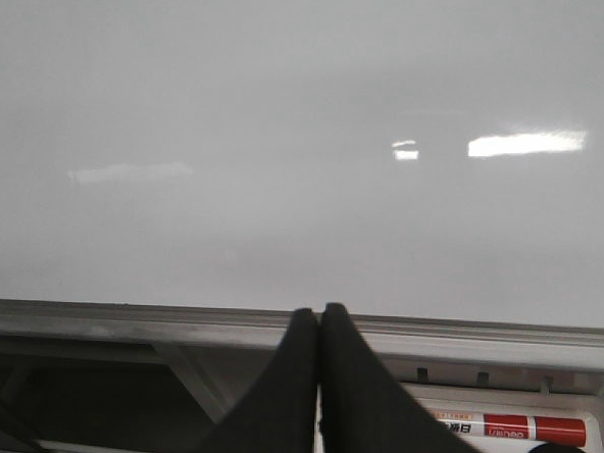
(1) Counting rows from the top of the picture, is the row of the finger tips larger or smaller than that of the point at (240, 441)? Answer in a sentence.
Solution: The row number is smaller for the finger tips.
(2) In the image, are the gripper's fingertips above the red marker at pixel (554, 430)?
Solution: Yes.
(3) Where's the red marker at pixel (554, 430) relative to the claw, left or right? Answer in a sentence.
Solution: To reach the red marker at pixel (554, 430), the hand has to go right.
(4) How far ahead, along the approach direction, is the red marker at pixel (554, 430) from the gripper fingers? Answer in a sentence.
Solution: For the fingertips to be even with the red marker at pixel (554, 430), the arm must advance 16.1 centimetres.
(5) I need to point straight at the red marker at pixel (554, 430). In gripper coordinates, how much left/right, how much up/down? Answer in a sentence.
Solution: To line the gripper up with the red marker at pixel (554, 430) in its own frame, it should move 15.7 centimetres right and 18.5 centimetres down.
